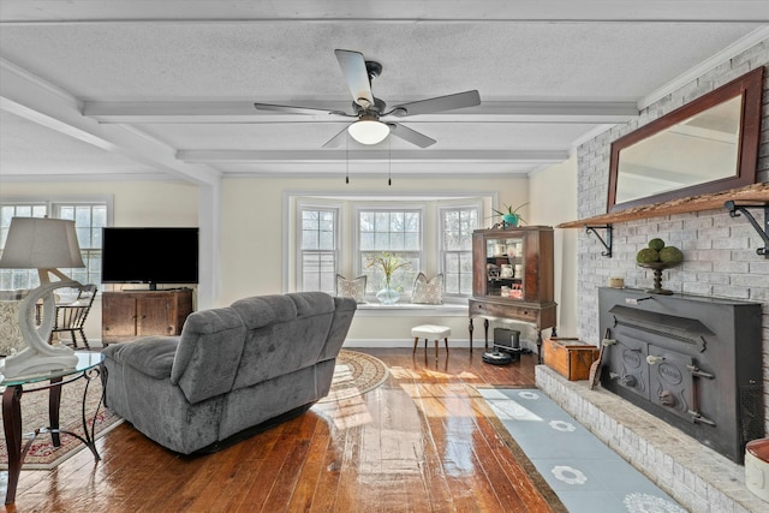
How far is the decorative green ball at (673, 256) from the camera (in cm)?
244.5
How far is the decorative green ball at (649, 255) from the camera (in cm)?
253.5
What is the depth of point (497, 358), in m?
4.445
